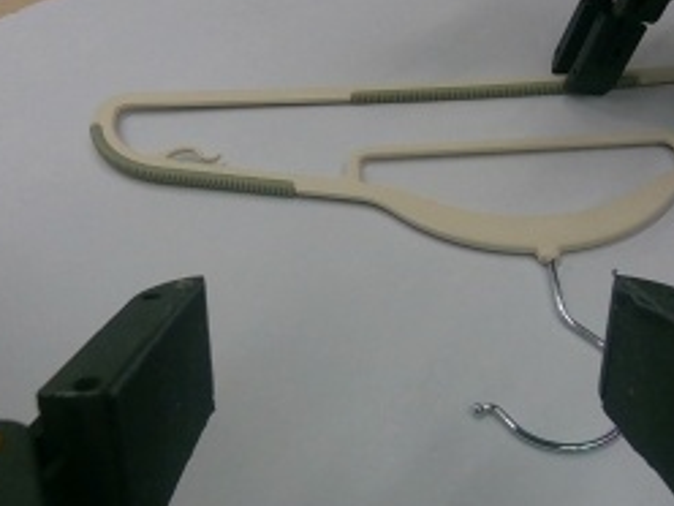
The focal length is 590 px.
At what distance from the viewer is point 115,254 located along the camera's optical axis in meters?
0.252

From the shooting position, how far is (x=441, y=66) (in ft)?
1.086

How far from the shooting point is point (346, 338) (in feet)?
0.697

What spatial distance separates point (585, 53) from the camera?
0.952 ft

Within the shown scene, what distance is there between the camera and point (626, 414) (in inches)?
3.64

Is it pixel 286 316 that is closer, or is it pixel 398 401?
pixel 398 401

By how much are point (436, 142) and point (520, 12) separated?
5.68 inches

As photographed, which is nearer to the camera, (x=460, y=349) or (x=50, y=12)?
(x=460, y=349)

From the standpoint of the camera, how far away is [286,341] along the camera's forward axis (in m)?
0.214

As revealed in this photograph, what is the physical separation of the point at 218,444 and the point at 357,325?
6.3 centimetres

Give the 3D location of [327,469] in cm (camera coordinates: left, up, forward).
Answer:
(0.3, -6.7, 17.9)

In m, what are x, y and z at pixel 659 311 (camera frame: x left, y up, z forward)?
(-0.048, -0.009, 0.085)

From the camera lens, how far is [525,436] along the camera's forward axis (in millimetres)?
179

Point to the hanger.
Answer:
(506, 150)

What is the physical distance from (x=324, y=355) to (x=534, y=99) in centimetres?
18.2

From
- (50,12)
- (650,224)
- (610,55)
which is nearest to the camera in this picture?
(650,224)

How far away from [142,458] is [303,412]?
0.404ft

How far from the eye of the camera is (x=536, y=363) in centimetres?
19.8
